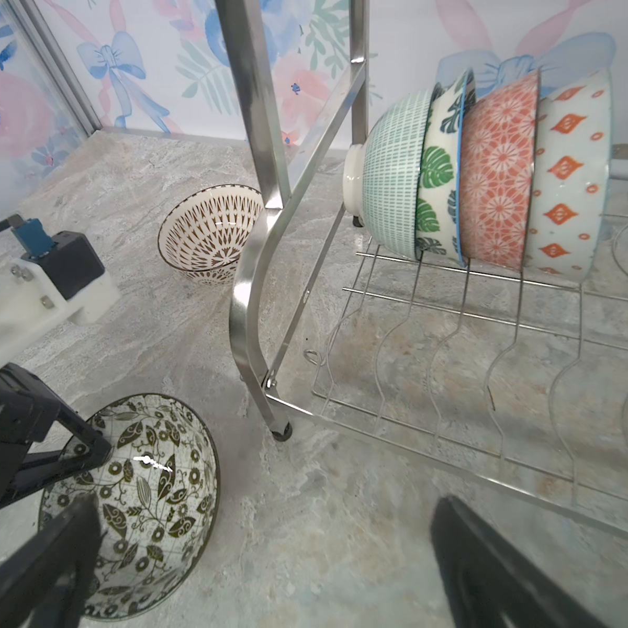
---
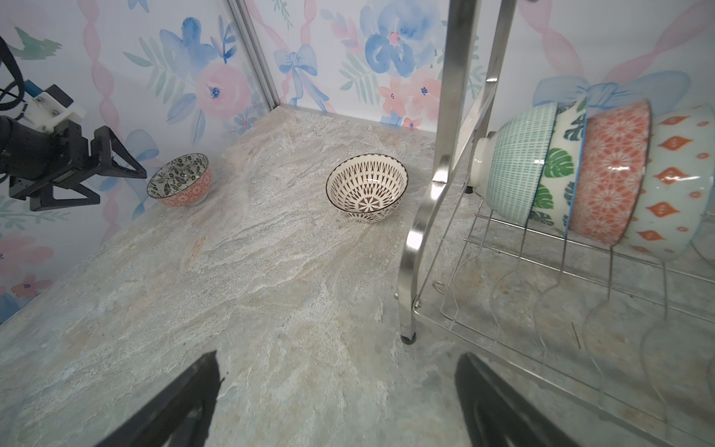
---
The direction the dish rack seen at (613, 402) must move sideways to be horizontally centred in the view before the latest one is left.
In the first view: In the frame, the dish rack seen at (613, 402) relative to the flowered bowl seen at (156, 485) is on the right.
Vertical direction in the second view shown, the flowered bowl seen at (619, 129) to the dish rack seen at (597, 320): down.
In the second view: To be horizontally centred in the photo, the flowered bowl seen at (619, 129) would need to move left.
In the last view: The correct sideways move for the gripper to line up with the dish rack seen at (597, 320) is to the right.
